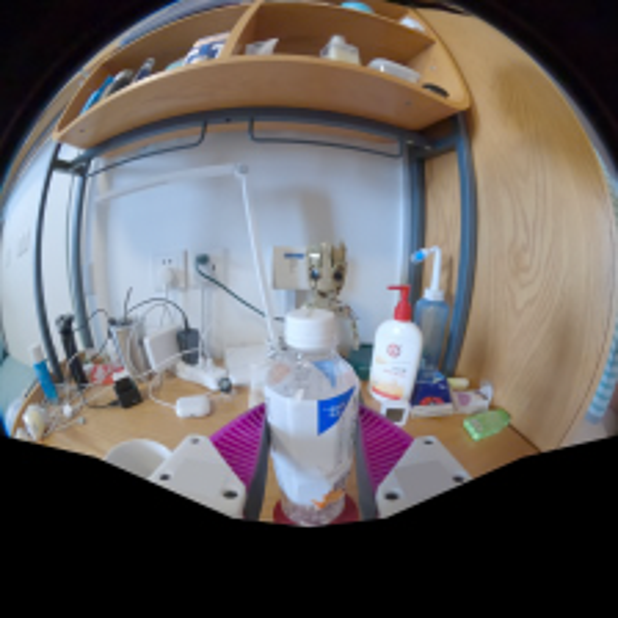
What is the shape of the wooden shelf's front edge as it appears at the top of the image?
It appears as a curved arc.
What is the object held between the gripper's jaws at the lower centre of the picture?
A clear plastic bottle
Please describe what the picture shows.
The picture shows a gripper with magenta fingers holding a bottle with a white cap over a cluttered wooden desk, with a shelf above and cables, chargers and other bottles behind.
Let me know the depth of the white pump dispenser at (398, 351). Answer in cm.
About 33.1 cm.
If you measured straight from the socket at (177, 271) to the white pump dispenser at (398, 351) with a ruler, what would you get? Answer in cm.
About 44.9 cm.
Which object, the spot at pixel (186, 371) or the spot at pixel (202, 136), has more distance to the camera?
The spot at pixel (186, 371).
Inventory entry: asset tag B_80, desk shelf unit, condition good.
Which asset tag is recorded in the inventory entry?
B_80
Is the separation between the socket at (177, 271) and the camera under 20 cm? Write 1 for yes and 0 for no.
0
